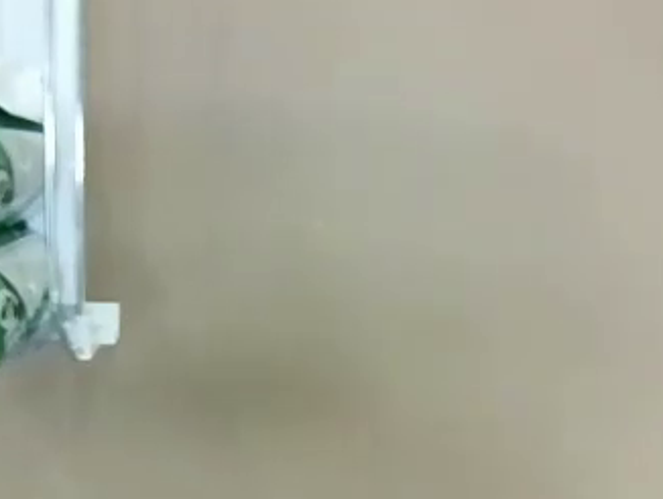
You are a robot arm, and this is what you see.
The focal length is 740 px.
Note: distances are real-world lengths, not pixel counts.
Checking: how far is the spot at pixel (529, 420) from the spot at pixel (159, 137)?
22.8 centimetres
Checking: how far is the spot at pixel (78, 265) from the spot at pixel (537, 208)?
21.8 centimetres
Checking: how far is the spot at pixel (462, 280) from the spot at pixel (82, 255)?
17.8 centimetres
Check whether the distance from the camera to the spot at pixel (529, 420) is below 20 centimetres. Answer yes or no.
no
